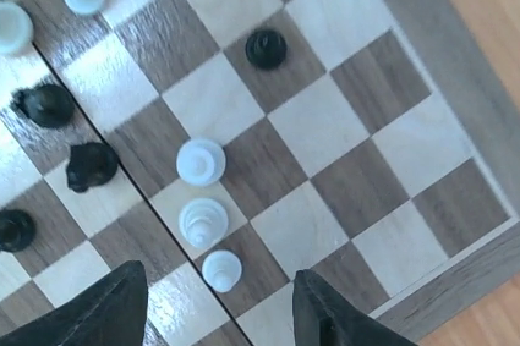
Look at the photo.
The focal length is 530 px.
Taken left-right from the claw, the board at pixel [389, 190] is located 0.067 metres to the right.
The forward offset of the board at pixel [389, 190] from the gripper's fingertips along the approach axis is 0.062 metres.
